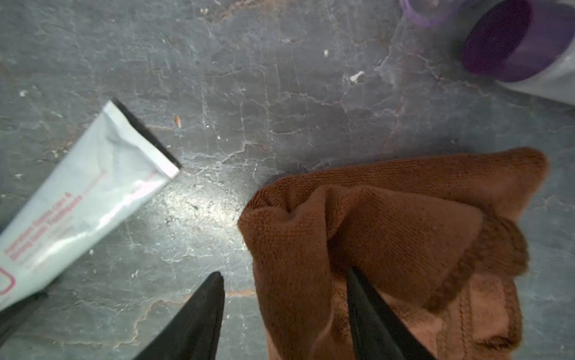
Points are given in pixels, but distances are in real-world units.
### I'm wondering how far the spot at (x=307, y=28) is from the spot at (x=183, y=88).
About 7.2cm.

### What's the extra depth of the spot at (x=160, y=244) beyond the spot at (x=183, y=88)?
About 2.3cm.

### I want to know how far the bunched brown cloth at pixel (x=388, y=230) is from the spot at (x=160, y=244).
About 13.6cm.

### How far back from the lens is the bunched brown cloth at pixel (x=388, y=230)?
About 8.6cm.

